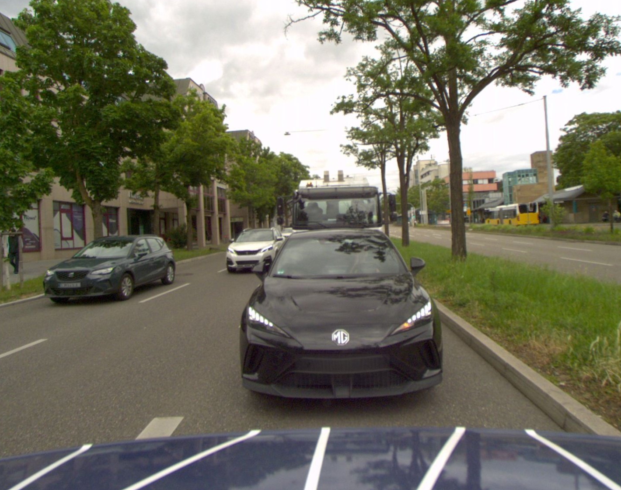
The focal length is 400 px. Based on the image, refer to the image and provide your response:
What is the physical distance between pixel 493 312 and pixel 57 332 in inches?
287

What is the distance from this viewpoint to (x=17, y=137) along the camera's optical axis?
11645 millimetres

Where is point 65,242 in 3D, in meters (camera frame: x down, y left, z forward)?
(-0.22, 15.15, 25.50)

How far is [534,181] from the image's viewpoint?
208 ft

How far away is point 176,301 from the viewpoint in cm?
990

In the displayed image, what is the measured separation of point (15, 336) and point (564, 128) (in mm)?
52388

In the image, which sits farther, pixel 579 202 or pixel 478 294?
pixel 579 202

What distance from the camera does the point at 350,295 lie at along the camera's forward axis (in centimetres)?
411

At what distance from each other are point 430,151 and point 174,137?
1404cm

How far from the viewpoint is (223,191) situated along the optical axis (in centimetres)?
4399

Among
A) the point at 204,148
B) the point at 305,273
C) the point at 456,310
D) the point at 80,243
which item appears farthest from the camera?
the point at 80,243

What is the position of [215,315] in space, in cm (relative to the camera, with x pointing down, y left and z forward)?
(139, 185, 802)

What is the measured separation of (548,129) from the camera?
2995 centimetres

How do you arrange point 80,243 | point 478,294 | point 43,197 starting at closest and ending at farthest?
point 478,294, point 43,197, point 80,243

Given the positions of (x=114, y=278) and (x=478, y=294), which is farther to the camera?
(x=114, y=278)

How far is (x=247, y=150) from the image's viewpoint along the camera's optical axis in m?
49.1

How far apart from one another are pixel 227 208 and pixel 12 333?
38.3 m

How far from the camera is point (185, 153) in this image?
22.5 m

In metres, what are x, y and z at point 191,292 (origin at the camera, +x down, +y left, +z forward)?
(1.30, 3.24, 11.22)

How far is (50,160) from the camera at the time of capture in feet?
52.3

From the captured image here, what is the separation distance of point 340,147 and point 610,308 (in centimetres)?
1672

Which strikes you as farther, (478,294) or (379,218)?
(379,218)

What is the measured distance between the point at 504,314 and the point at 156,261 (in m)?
8.94
